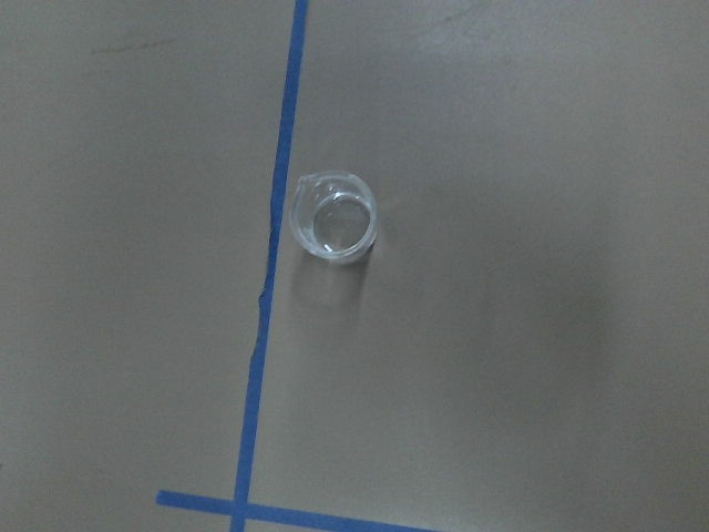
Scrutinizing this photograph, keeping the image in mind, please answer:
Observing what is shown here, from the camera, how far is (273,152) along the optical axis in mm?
357

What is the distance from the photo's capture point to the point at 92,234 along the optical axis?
367 millimetres

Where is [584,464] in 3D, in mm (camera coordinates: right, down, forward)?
(146, 128, 327)

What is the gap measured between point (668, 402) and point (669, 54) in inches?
8.91

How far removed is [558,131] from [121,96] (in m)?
0.308

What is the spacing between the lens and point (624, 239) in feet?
1.091

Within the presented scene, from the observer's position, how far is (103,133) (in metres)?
0.370

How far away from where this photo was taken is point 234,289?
0.355 metres

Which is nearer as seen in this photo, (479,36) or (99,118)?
(479,36)

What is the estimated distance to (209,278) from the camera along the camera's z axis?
1.170 feet

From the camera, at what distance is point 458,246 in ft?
1.122

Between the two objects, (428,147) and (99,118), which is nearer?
(428,147)

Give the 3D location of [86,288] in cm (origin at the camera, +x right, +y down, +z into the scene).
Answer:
(-19.1, 1.7, 36.5)

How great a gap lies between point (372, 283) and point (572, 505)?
0.191m

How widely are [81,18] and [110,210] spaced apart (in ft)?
0.478

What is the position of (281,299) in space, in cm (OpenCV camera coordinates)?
(-5.1, 2.4, 35.1)

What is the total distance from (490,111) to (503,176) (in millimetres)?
45

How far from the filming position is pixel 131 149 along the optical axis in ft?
1.205

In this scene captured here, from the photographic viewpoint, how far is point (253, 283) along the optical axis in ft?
1.160

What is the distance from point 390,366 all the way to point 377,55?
0.697 ft

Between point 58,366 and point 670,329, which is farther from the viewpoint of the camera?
point 58,366
